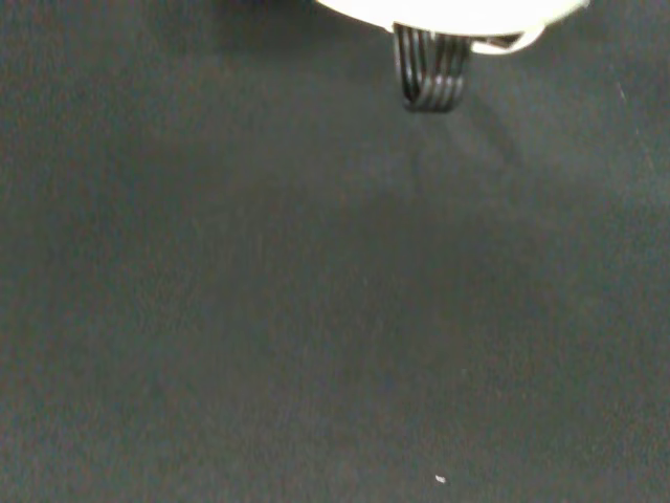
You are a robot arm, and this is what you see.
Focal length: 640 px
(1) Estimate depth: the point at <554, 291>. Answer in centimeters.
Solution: Measured from the camera, the point at <554, 291> is 24.5 cm away.
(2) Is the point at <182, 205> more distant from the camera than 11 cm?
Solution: Yes.
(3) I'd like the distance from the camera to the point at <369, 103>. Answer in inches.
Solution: The range from the camera to the point at <369, 103> is 10.3 in.
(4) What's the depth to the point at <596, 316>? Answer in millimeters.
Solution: Looking through the camera, the point at <596, 316> is about 243 mm away.
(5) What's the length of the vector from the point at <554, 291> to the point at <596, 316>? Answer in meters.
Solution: distance from the point at <554, 291> to the point at <596, 316> is roughly 0.018 m
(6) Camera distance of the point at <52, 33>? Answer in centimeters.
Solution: Along the camera's viewing axis, the point at <52, 33> is 27.0 cm out.
